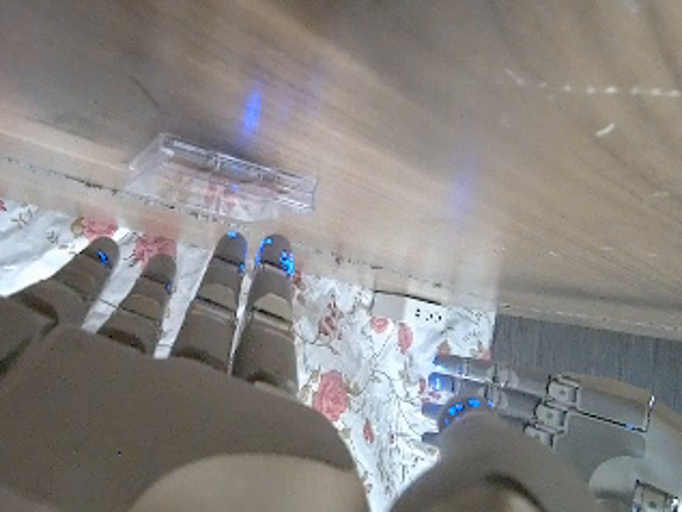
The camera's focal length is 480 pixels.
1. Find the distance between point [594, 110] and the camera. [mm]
117
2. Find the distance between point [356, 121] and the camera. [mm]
138
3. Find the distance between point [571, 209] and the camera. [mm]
200
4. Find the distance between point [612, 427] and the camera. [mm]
434
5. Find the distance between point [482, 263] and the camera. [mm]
373
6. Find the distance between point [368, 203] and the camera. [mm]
236
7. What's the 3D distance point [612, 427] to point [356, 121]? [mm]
390
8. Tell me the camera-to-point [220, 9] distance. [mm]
89
